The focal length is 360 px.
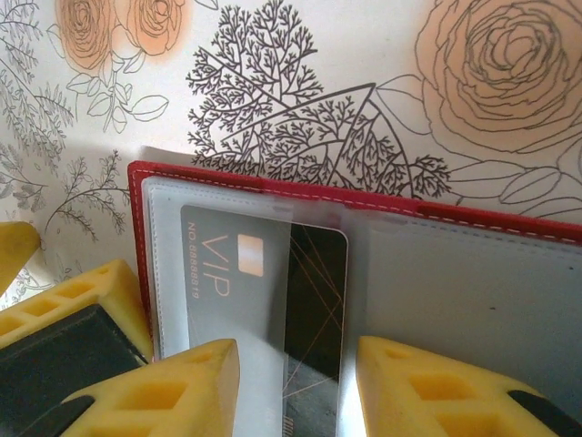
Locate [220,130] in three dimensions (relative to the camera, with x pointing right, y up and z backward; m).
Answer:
(-0.023, 0.027, -0.109)

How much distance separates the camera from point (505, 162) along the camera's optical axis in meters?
0.07

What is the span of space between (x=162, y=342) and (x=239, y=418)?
40 mm

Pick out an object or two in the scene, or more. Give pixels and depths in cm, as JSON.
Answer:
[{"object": "open card holder", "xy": [473, 217], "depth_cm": 7.5}, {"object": "black credit card", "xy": [264, 291], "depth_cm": 10.3}]

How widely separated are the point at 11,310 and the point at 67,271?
0.09 meters

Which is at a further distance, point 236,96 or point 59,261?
point 59,261

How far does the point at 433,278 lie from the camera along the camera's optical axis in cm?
7.9

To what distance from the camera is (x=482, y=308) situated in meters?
0.07

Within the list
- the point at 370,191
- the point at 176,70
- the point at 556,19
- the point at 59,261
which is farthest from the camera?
the point at 59,261

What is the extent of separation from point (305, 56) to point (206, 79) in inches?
1.37

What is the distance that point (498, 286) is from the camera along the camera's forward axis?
0.07 m

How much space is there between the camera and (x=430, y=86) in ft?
0.25

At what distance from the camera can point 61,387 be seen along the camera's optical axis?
97mm

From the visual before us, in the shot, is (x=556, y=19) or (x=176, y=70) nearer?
(x=556, y=19)

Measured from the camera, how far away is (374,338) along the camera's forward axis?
3.40 inches

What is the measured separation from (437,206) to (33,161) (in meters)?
0.20

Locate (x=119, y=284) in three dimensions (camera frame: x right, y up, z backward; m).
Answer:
(-0.061, -0.023, -0.124)

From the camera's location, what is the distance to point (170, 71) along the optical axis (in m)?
0.12
